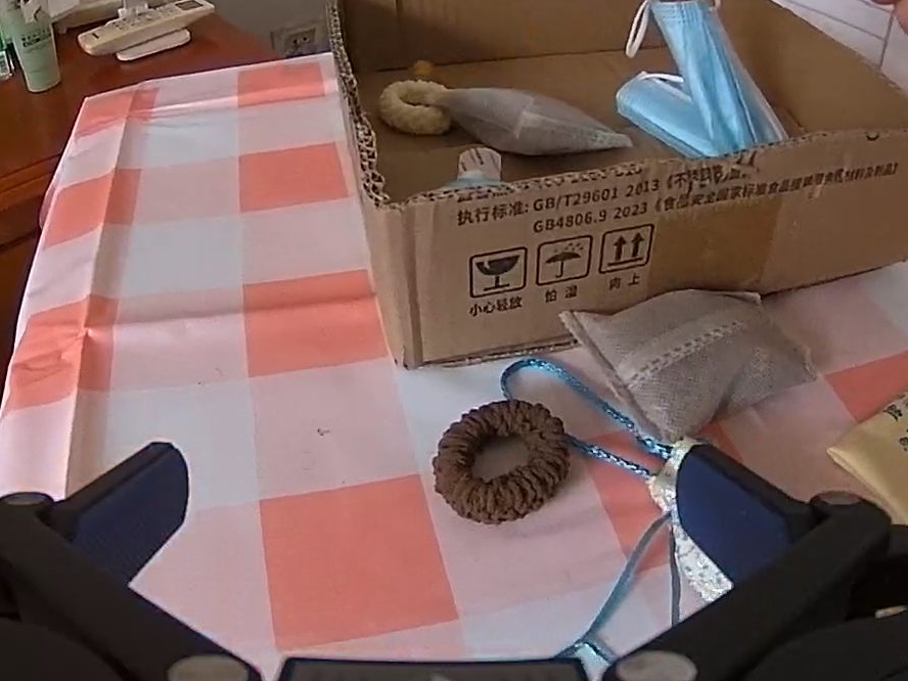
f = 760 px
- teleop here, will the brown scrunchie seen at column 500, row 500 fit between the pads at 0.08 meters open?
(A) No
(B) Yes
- (B)
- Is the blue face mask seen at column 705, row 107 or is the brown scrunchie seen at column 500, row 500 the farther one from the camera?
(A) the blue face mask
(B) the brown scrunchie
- (A)
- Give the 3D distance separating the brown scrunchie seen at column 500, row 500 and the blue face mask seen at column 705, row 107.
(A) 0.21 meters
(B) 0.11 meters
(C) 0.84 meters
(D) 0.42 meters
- (A)
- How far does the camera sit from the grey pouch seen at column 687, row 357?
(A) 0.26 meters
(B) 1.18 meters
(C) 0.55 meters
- (A)
